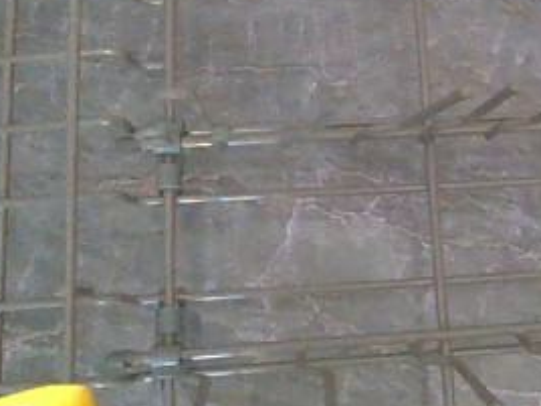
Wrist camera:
If you measured straight from the spot at 451,53 to the spot at 103,25 with a ruler, what would you get in cm? A rough figure will do.
=> 17cm
So is the spot at 103,25 further from the camera than 85cm, would you say?
=> no
Depth reading at the spot at 451,53 in cm? A rough figure will do.
=> 37cm
